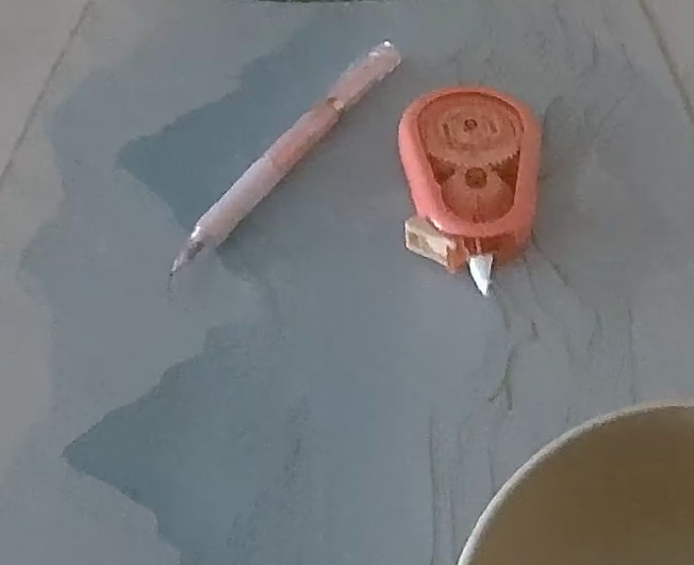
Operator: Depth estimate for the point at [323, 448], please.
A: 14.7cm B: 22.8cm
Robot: B
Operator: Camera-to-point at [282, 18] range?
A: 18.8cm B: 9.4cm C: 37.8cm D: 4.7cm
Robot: C
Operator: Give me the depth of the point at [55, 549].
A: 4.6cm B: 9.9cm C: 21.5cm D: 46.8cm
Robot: C
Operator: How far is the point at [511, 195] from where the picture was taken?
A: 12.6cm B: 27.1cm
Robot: B
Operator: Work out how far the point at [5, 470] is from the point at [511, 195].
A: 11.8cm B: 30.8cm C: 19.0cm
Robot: C
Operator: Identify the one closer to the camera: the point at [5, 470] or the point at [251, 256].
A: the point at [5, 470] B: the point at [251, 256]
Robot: A
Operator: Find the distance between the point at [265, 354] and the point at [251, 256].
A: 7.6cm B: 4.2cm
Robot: B
